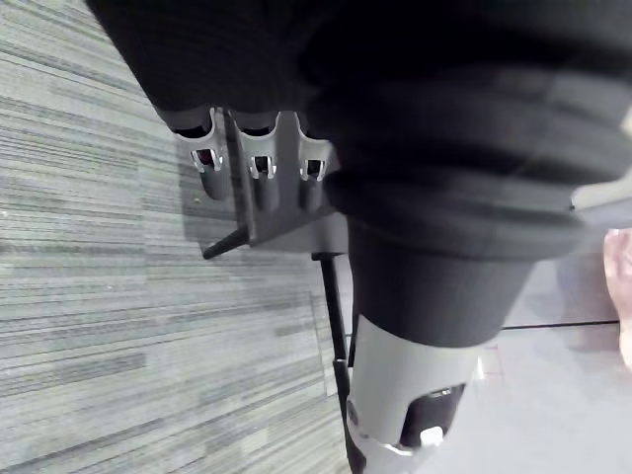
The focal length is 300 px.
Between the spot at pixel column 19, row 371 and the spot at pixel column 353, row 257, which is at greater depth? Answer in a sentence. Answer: Of the spot at pixel column 19, row 371 and the spot at pixel column 353, row 257, the one sitting further away is the spot at pixel column 19, row 371.
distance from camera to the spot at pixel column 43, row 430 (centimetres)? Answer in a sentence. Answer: The spot at pixel column 43, row 430 appears at a camera distance of 44.6 centimetres.
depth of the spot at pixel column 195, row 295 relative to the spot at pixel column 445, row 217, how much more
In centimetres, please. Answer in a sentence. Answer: Measured from the camera, the spot at pixel column 195, row 295 sits behind the spot at pixel column 445, row 217 by 59.3 centimetres.
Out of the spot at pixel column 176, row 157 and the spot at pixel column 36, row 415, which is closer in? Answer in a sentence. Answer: Of the spot at pixel column 176, row 157 and the spot at pixel column 36, row 415, the lower depth value goes to the spot at pixel column 36, row 415.
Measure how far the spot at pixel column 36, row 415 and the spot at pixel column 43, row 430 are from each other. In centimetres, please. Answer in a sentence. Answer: As the crow flies, the spot at pixel column 36, row 415 to the spot at pixel column 43, row 430 is 2.6 centimetres.
